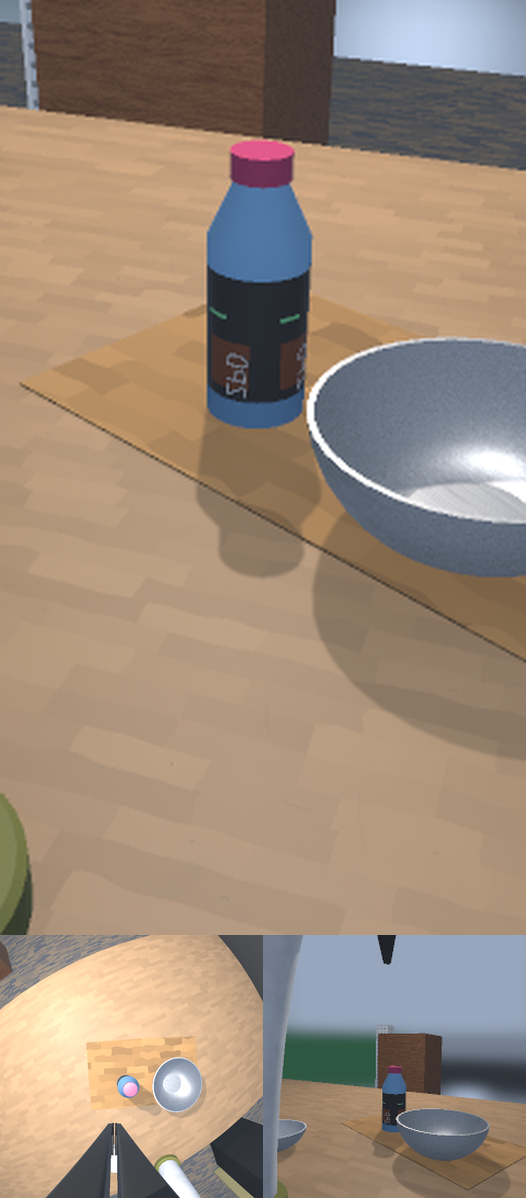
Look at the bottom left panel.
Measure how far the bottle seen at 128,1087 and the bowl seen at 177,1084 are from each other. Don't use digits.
Two hundred eleven millimetres.
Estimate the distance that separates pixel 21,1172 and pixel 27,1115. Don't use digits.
Two hundred sixty-four millimetres.
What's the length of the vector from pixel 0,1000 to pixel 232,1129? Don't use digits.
Two thousand eight hundred fifty-eight millimetres.
